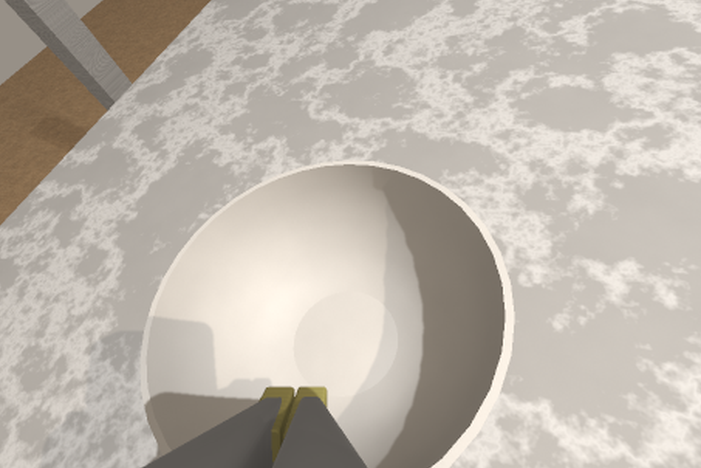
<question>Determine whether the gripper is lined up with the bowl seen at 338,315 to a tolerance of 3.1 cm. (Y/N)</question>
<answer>Y</answer>
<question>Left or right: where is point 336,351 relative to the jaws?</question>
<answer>Right</answer>
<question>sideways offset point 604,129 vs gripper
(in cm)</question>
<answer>Right: 20.1 cm</answer>
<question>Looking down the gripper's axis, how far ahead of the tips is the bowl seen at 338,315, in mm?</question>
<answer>84 mm</answer>
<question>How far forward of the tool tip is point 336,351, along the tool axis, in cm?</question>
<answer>7.1 cm</answer>
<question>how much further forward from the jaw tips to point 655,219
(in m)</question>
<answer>0.077 m</answer>
